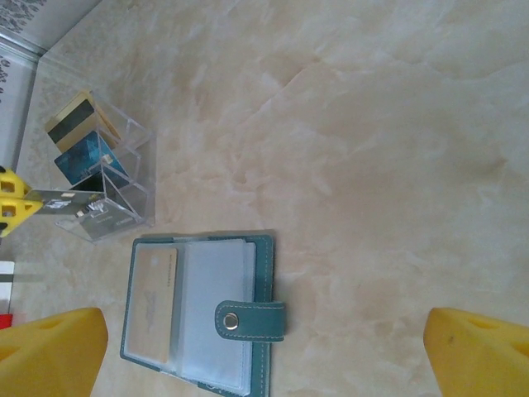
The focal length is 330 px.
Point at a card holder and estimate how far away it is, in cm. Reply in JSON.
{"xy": [202, 324], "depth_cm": 22.2}
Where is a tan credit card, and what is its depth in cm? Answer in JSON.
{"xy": [147, 341], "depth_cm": 25.6}
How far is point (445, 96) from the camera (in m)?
0.17
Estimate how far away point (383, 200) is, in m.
0.17
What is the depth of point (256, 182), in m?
0.23
